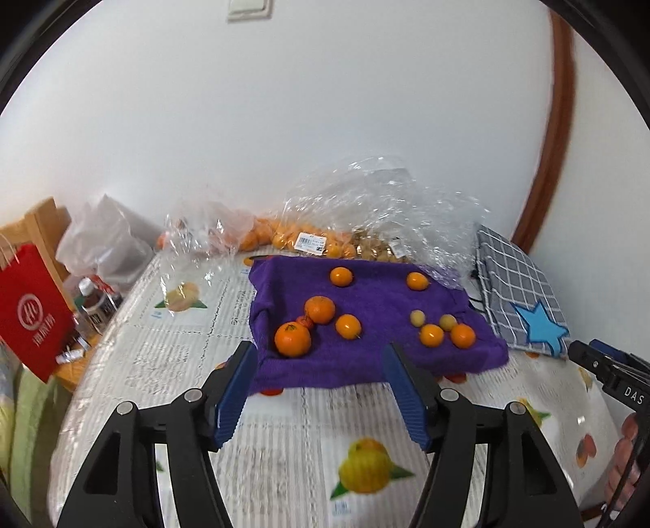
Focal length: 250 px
1. How far does the camera sit from the tablecloth @ [325, 446]?
207 millimeters
2. which is deeper the spot at pixel [377, 318] or the spot at pixel [378, 284]
the spot at pixel [378, 284]
3. What's the distance to the spot at pixel [326, 403] from the camera position?
250 millimeters
4. closer to camera: the spot at pixel [464, 264] or the spot at pixel [170, 341]?
the spot at pixel [170, 341]
5. I want to know how far the spot at pixel [269, 417] is from the camera.
226 millimeters
6. Depth estimate for the spot at pixel [389, 180], please.
490 millimeters
